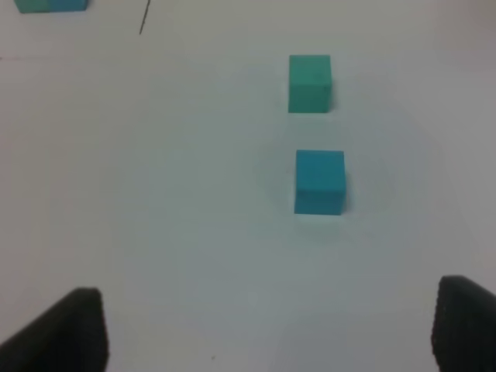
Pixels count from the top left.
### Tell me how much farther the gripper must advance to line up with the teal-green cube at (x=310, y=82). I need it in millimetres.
347 mm.

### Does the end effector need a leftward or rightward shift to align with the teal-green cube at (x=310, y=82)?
Right.

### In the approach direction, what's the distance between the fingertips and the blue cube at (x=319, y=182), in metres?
0.249 m.

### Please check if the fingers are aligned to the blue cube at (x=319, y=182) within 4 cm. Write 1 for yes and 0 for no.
0

